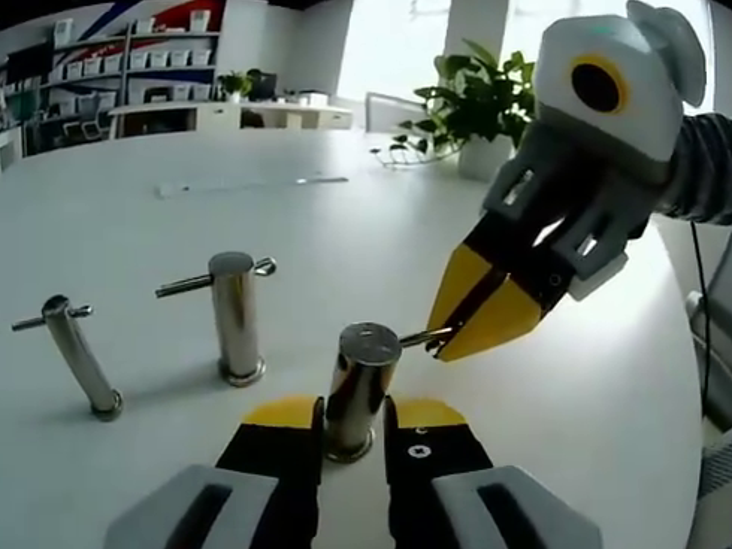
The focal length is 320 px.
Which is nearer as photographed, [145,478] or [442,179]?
[145,478]

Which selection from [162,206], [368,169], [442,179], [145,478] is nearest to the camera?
[145,478]

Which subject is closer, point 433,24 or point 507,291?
point 507,291

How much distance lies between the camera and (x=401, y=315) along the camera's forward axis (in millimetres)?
219

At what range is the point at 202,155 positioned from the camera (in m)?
0.520

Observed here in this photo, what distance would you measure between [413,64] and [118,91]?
3.982m

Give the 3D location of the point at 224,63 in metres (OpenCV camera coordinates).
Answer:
(-2.169, -3.294, 3.782)

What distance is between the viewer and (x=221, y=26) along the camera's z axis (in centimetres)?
339.4

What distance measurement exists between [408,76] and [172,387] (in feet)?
11.727

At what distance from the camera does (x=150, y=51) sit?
291.1 cm

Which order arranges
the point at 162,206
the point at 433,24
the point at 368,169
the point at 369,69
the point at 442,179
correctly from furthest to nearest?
1. the point at 369,69
2. the point at 433,24
3. the point at 442,179
4. the point at 368,169
5. the point at 162,206

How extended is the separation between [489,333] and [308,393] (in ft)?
0.297

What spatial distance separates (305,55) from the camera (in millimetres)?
4206

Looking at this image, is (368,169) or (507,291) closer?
(507,291)

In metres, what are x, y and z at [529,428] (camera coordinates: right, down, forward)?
(0.093, 0.087, 0.146)

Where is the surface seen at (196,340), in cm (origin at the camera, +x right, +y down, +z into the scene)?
(-9.6, 3.9, 16.0)

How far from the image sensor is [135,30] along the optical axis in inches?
101.62

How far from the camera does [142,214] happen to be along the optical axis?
10.93 inches

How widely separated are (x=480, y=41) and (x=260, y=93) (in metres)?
2.376

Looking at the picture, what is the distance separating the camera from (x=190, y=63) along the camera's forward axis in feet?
11.074

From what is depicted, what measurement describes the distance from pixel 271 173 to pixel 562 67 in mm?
443

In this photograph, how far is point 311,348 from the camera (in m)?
0.177

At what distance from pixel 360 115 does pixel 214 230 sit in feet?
12.686
